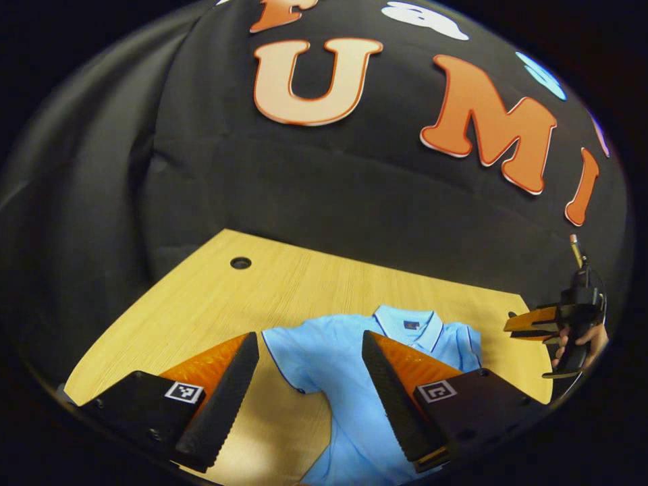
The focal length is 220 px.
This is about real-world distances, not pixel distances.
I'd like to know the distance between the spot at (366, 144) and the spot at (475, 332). 543 mm.
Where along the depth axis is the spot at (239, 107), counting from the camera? 393 mm.
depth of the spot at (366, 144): 415 mm.
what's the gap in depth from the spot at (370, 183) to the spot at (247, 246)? 104 mm.
